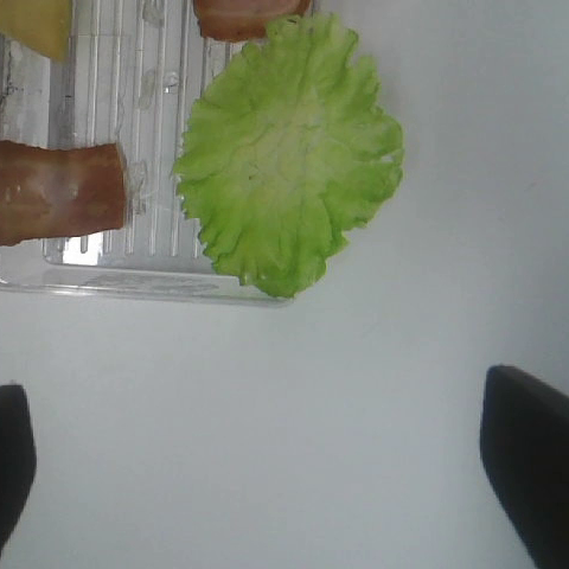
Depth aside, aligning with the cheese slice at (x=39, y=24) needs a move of 8.9 centimeters left and 7.6 centimeters up.
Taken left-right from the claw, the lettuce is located 2.0 centimeters right.
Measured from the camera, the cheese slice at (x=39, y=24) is 26.6 centimeters away.
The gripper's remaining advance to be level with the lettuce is 14.3 centimeters.
